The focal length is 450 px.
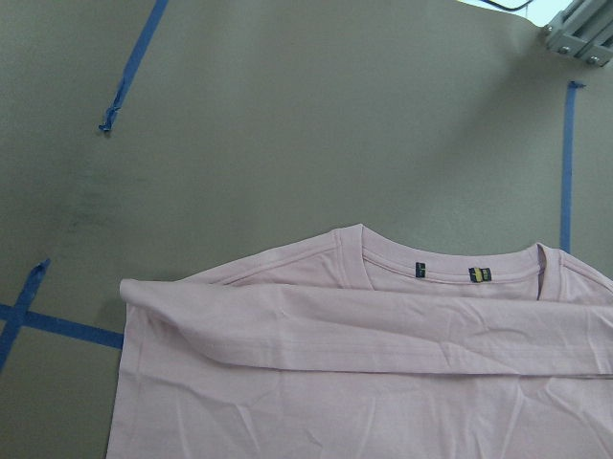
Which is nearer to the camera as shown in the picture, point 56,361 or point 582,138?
point 56,361

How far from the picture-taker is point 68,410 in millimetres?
285

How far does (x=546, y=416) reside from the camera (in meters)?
0.335

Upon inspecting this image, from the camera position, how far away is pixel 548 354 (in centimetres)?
35.0

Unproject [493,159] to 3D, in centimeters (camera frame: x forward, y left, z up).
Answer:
(40.2, -16.9, 6.6)

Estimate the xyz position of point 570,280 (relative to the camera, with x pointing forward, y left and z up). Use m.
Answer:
(0.375, -0.222, -0.041)

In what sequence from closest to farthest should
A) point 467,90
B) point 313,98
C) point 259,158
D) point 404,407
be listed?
point 404,407, point 259,158, point 313,98, point 467,90

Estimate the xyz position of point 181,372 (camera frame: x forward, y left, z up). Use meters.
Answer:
(0.303, 0.085, -0.096)

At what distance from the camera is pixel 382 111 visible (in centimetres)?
39.9

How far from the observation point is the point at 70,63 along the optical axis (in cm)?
36.3

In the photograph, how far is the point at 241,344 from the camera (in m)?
0.309

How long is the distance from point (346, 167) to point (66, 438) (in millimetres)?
278

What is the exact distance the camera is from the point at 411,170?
38.4cm

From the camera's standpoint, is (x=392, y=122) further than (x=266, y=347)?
Yes

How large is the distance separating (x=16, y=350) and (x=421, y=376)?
11.00 inches

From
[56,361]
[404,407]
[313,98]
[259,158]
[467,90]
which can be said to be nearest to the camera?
[56,361]

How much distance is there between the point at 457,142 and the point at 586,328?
189 millimetres

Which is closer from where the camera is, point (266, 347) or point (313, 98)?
point (266, 347)

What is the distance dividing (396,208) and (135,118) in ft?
0.735

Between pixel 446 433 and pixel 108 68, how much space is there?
38.7 cm

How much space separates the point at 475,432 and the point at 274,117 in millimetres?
291

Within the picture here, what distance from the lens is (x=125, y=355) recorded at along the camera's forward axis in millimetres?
301

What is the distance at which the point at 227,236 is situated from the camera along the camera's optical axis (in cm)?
34.0
